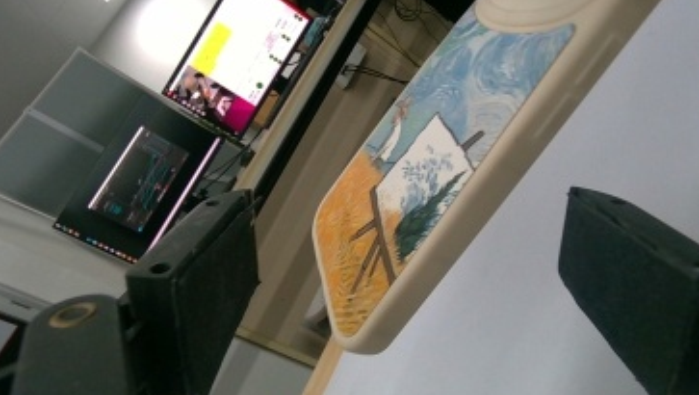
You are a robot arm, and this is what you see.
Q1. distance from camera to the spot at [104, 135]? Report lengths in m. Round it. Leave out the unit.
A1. 1.88

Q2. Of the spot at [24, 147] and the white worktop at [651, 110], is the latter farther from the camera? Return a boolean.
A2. False

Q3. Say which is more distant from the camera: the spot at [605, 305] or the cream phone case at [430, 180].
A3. cream phone case at [430, 180]

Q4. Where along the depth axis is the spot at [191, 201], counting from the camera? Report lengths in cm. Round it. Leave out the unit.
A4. 184

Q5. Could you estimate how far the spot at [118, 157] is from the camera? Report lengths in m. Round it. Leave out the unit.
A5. 1.64

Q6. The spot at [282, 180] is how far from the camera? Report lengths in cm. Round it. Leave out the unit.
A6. 145

